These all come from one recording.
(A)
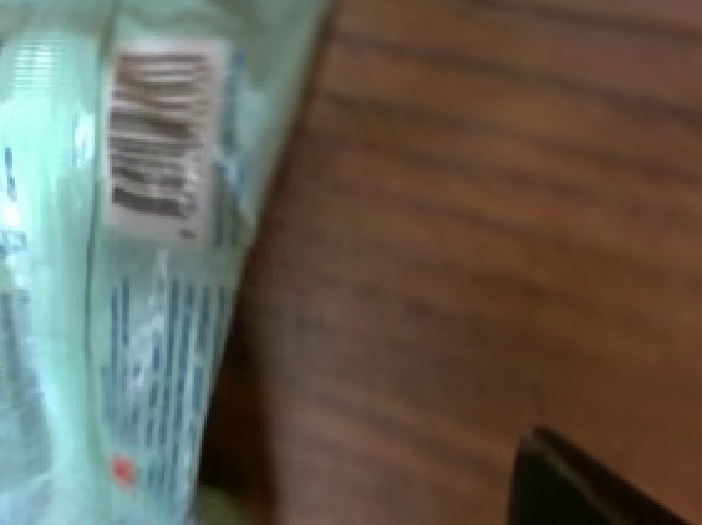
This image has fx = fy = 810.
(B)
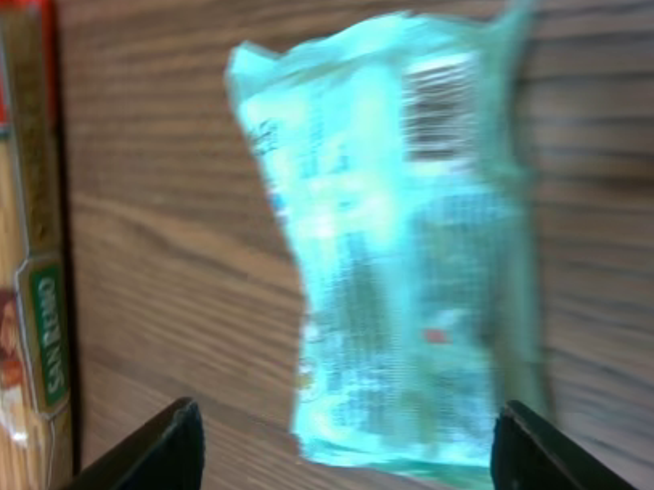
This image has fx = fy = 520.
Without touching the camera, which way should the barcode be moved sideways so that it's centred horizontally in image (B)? left
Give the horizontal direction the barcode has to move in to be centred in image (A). right
